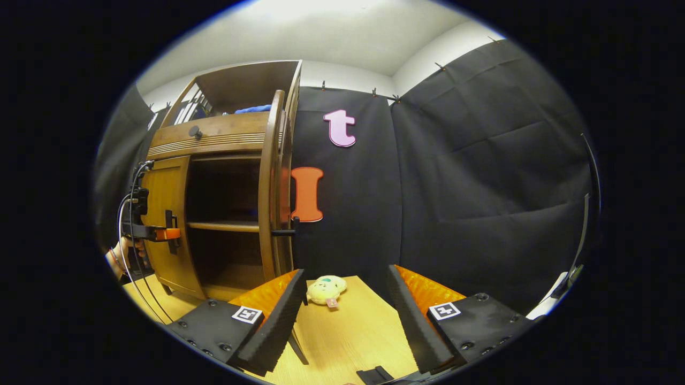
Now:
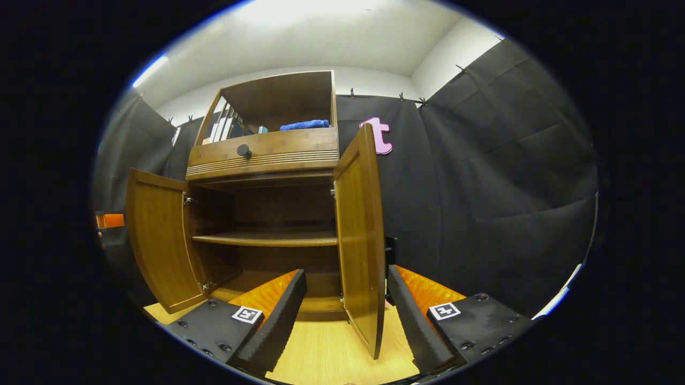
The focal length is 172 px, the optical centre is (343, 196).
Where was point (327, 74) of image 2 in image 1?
[294, 63]
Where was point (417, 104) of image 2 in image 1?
[390, 100]
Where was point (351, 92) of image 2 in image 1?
[322, 85]
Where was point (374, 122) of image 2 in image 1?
[339, 114]
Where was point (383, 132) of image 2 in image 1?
[347, 125]
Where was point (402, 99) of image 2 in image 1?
[374, 95]
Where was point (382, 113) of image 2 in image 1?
[350, 106]
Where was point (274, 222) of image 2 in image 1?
[225, 210]
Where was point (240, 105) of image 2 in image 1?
[211, 92]
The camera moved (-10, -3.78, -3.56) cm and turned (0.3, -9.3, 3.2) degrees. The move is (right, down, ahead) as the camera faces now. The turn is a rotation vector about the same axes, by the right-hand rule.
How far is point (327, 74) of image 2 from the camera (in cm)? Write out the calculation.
Match in image 1: (294, 63)
Lens distortion: too large to triangulate
Estimated depth ≈ 63.1 cm
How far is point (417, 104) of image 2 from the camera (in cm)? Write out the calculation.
Match in image 1: (390, 100)
Lens distortion: too large to triangulate
Estimated depth ≈ 119.5 cm
